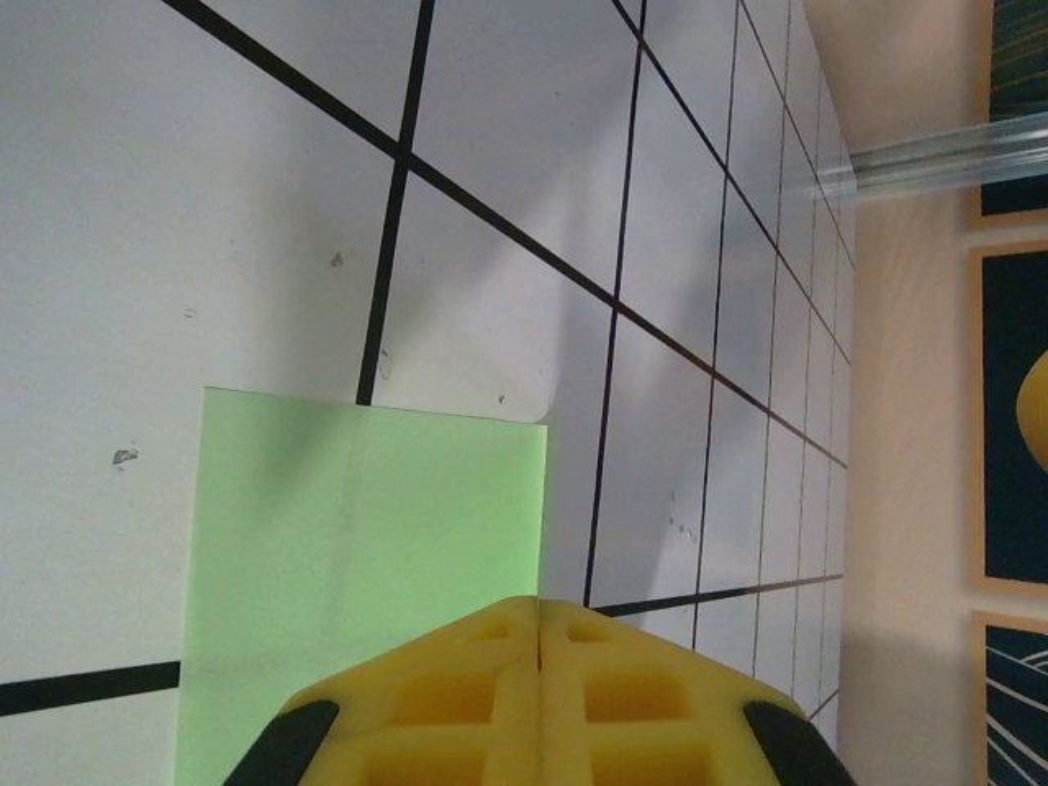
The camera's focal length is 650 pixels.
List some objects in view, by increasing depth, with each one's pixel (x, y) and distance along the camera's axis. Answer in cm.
- green sticky note: [328, 537], 11.9 cm
- framed dark art print: [1011, 43], 52.3 cm
- framed dark art print: [1007, 315], 61.7 cm
- clear plastic tube: [1012, 149], 61.9 cm

